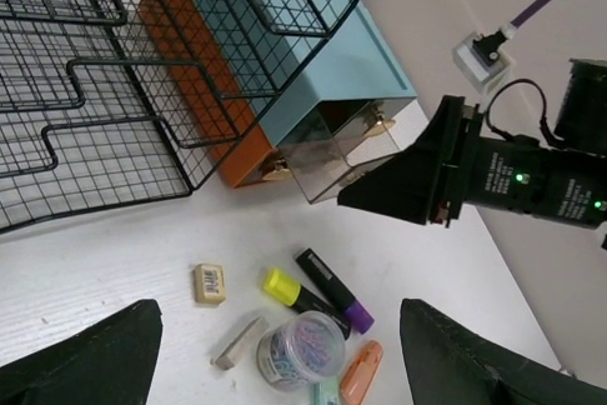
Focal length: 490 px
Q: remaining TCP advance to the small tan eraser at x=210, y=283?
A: 166 mm
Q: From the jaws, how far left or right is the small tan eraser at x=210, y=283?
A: left 67 mm
